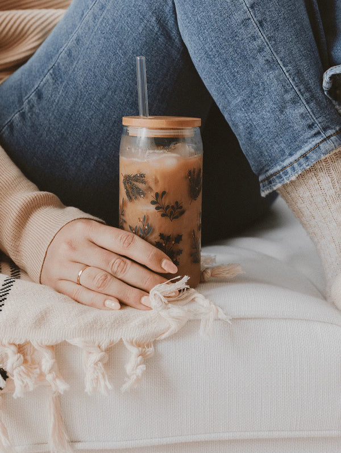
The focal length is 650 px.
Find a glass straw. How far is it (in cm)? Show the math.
Pixel: (142, 86)
Edges: (140, 57), (144, 116)
Size in pixels = sqrt((144 - 140)**2 + (116 - 57)**2) = 59 px
Actual size ~ 5.0 cm
Depth = focal length * actual size / size in pixels = 650 * 5.0 / 59 = 55.1 cm
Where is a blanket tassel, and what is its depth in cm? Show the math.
Pixel: (94, 365)
Edges: (87, 340), (102, 394)
Size in pixels = sqrt((102 - 87)**2 + (394 - 340)**2) = 56 px
Actual size ~ 4.3 cm
Depth = focal length * actual size / size in pixels = 650 * 4.3 / 56 = 49.9 cm
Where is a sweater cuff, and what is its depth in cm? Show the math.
Pixel: (44, 234)
Edges: (21, 266), (66, 207)
Size in pixels = sqrt((66 - 21)**2 + (266 - 207)**2) = 74 px
Actual size ~ 6.7 cm
Depth = focal length * actual size / size in pixels = 650 * 6.7 / 74 = 58.9 cm
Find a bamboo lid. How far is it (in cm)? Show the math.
Pixel: (161, 122)
Edges: (122, 121), (200, 122)
Size in pixels = sqrt((200 - 122)**2 + (122 - 121)**2) = 78 px
Actual size ~ 6.3 cm
Depth = focal length * actual size / size in pixels = 650 * 6.3 / 78 = 52.5 cm
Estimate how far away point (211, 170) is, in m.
0.740
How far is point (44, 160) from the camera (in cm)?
66.2
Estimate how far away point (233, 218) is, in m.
0.789
